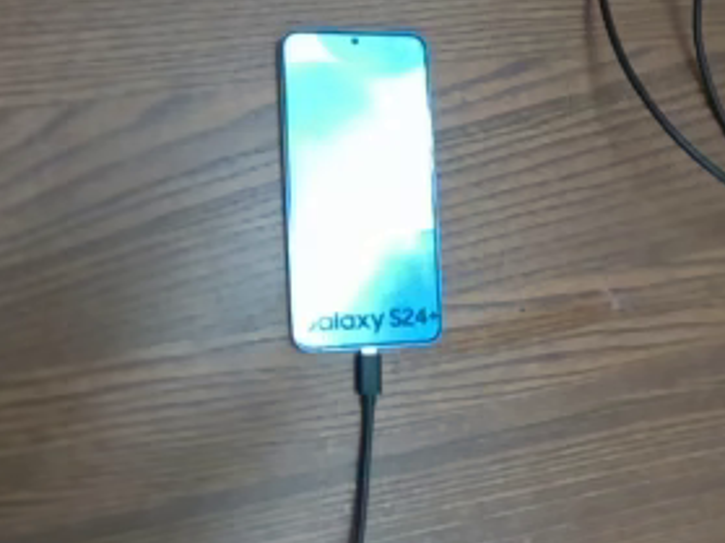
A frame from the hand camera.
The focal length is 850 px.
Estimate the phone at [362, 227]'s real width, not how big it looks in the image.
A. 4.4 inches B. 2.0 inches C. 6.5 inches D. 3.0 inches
D

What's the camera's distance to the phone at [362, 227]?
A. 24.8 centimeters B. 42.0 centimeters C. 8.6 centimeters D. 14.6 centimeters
B

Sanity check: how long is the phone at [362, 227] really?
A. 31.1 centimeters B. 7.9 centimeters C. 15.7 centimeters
C

